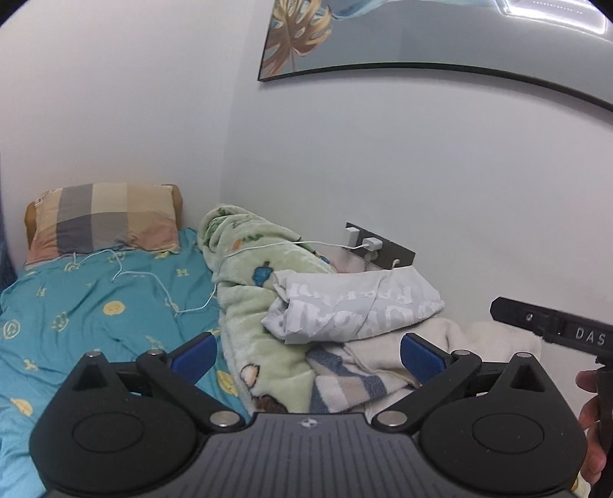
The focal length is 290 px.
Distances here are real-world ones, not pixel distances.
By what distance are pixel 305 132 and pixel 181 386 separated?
3.568ft

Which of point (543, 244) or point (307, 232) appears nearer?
point (543, 244)

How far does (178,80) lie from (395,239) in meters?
1.408

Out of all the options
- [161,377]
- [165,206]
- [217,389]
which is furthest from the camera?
[165,206]

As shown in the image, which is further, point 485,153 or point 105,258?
point 105,258

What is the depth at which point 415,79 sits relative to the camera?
0.655m

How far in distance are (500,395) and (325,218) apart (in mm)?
969

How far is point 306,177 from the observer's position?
1045 millimetres

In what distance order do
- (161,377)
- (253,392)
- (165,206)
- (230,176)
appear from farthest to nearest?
(230,176) > (165,206) > (253,392) > (161,377)

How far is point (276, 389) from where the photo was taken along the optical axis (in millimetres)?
435

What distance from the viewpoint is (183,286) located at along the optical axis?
90.1 centimetres

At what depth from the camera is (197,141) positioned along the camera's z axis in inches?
56.73

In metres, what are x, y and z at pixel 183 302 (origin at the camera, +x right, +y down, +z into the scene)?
(-0.390, 0.109, 0.821)

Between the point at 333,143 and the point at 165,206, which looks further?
the point at 165,206

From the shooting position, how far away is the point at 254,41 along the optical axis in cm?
119.1

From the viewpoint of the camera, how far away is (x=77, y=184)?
107.7 cm

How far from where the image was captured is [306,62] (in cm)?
90.8

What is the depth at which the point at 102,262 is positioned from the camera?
88.8 centimetres

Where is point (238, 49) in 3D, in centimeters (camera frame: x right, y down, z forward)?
(-42.9, -129.5, 131.2)

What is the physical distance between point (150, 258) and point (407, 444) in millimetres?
1177

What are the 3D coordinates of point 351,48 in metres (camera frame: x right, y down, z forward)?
(0.142, -0.738, 0.756)

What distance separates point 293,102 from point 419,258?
79.9 centimetres

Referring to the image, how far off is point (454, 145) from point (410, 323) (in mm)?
484
